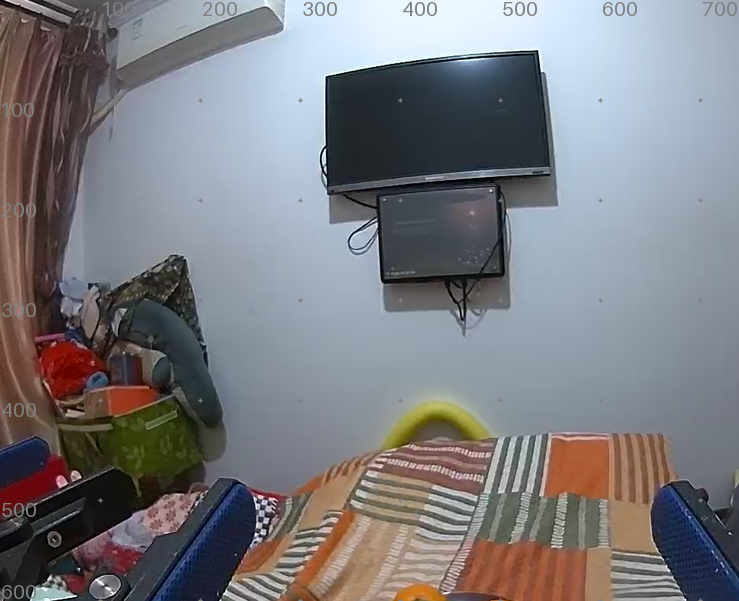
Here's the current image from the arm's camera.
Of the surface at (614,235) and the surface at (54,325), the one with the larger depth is the surface at (54,325).
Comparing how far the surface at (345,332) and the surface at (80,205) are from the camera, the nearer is the surface at (345,332).
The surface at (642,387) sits 1.34 meters from the camera.
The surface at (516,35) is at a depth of 1.41 meters.
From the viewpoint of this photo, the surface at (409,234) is 1.47 meters away.
